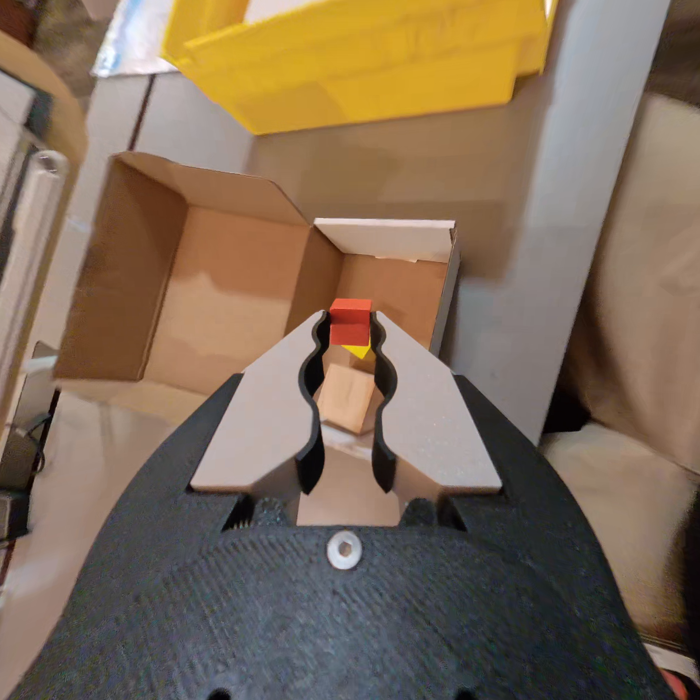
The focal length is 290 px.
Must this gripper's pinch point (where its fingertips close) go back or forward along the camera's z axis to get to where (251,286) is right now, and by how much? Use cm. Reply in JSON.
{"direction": "forward", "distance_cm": 7.2}

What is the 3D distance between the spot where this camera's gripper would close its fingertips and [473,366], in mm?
113

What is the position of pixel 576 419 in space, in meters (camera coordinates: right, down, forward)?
(0.217, 0.066, 0.281)

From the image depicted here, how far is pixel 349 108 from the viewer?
26.5 cm

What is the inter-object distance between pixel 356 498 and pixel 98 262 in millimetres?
253

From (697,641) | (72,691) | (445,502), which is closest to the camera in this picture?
(72,691)

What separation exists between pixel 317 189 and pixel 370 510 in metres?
0.297

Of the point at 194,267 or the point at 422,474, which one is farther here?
the point at 194,267

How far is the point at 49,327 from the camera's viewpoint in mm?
471

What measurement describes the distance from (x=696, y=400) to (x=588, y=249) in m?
0.140

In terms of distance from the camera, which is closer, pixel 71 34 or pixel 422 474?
pixel 422 474

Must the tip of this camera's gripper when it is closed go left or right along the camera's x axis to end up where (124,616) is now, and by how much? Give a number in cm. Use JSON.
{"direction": "left", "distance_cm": 3.3}

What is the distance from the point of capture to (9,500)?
414mm

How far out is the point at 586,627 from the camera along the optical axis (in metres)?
0.042

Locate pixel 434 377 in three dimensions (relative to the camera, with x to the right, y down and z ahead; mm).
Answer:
(27, 9, 95)

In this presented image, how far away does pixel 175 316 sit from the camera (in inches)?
9.05

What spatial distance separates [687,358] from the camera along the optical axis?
8.55 inches

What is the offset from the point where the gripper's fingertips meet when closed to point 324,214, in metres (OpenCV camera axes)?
(-0.025, -0.118, 0.133)

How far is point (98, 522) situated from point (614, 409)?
1.864ft

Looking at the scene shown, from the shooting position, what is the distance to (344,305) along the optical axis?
150mm

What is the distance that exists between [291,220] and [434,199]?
11.9 centimetres

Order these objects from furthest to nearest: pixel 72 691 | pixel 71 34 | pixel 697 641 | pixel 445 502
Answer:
pixel 71 34
pixel 697 641
pixel 445 502
pixel 72 691

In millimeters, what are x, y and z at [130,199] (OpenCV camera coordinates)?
(-152, -104, 204)

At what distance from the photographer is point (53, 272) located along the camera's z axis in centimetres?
48.8

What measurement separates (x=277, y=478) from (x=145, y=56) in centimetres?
67.9

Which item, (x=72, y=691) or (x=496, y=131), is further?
(x=496, y=131)

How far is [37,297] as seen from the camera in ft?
0.771
